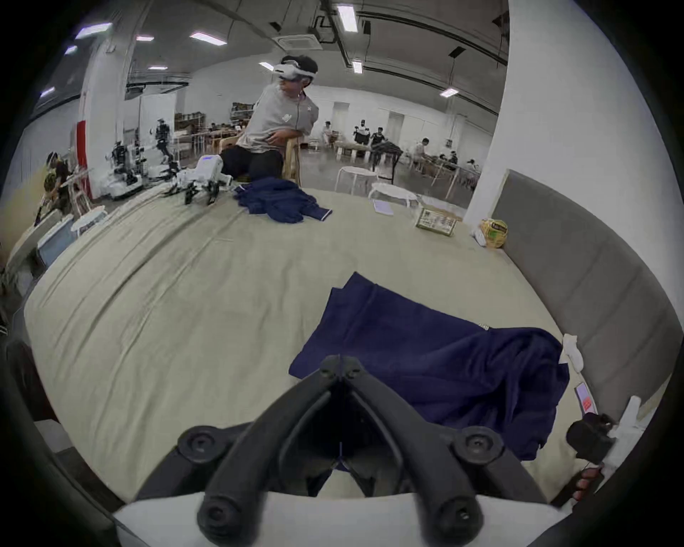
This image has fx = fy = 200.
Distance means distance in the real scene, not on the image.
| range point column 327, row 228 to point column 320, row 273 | 213 mm |
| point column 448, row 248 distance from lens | 632 mm |
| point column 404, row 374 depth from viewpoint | 223 mm |
